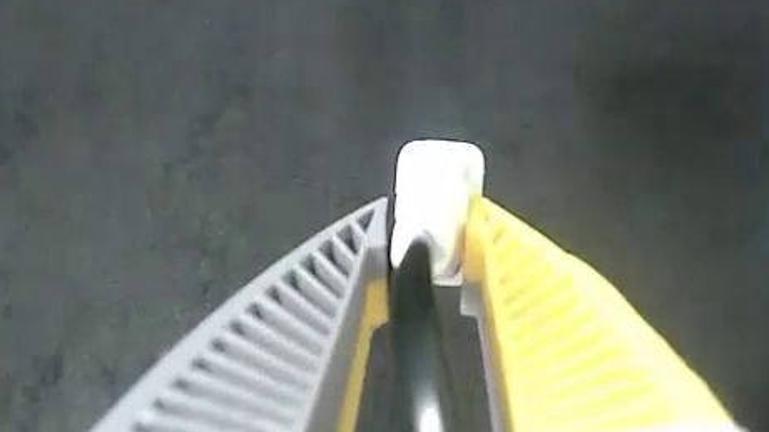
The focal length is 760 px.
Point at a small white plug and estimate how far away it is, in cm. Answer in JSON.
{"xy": [435, 180], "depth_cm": 13.0}
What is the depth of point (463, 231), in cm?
13.0
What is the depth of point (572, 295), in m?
0.10
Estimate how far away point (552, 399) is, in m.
0.09
